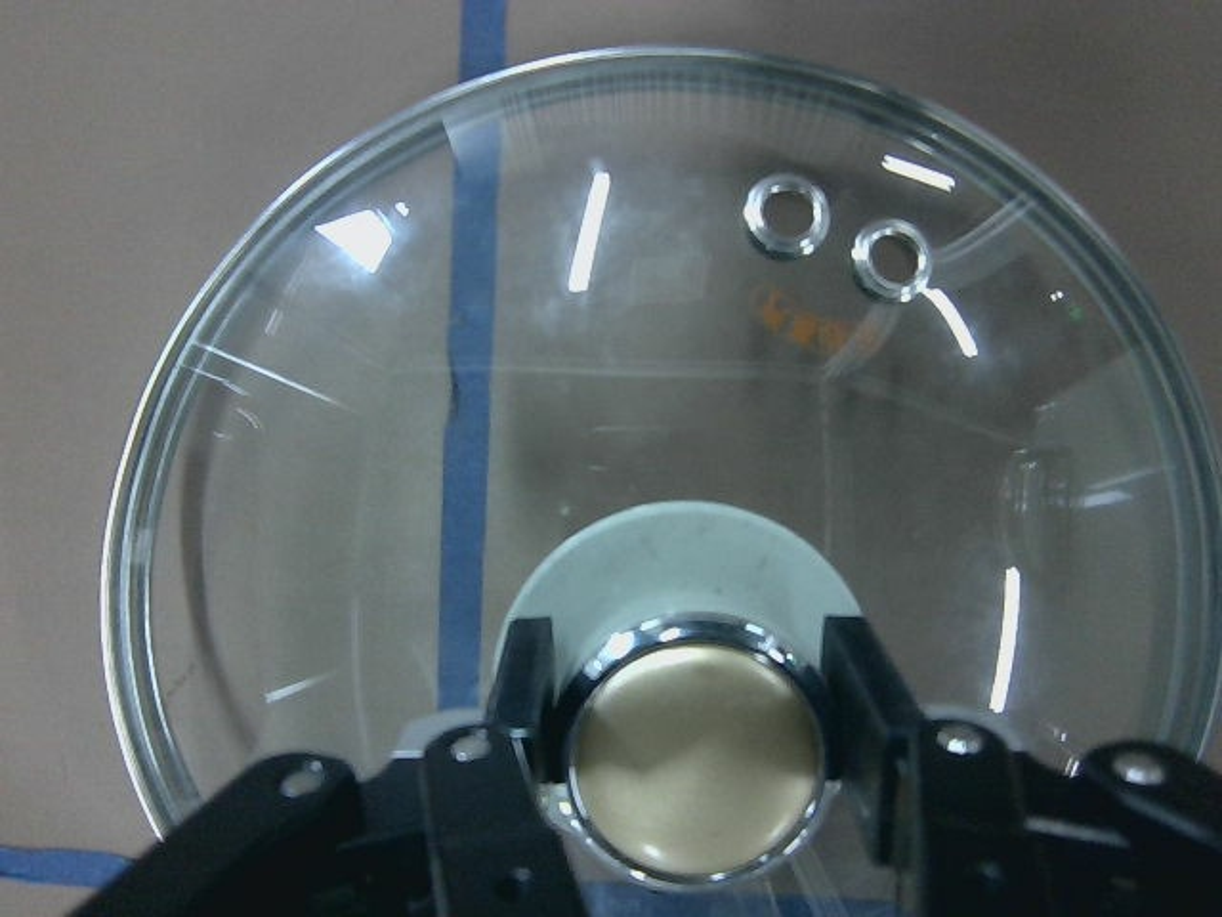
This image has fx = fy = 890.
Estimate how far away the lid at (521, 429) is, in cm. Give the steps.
Physical size ≈ 23.9 cm
Edges: (123, 460), (1187, 379)
Size in the image = √((1187 - 123)² + (460 - 379)²) = 1067 px
Depth = focal length × physical size / size in the image = 890 × 23.9 / 1067 = 19.9 cm
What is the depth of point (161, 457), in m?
0.204
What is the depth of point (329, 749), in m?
0.219
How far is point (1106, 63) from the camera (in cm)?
19.2
